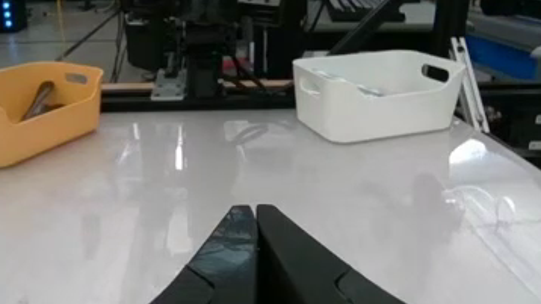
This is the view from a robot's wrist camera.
How long would a straight line from the surface at 67,254 to the surface at 525,188 be? In cm, please. A rough figure will do. -> 46 centimeters
what depth is the surface at 525,188 at
In cm, please. A rough figure will do. -> 55 centimeters
What is the depth value of the surface at 67,254? In cm, please. A rough figure will do. -> 41 centimeters
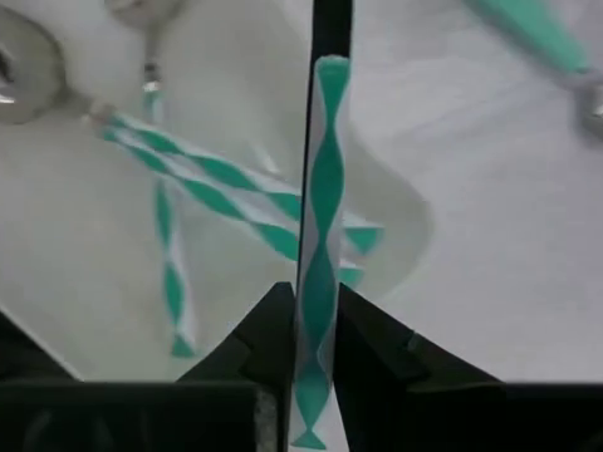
How long would a straight line from the surface at 454,152 to the surface at 156,264 be? In cm, please. A rough figure will do. -> 18 centimeters
what depth is the surface at 48,19 at
In cm, please. A rough figure will do. -> 16 centimeters
What is the depth value of the surface at 156,264? In cm, please. A rough figure will do. -> 20 centimeters
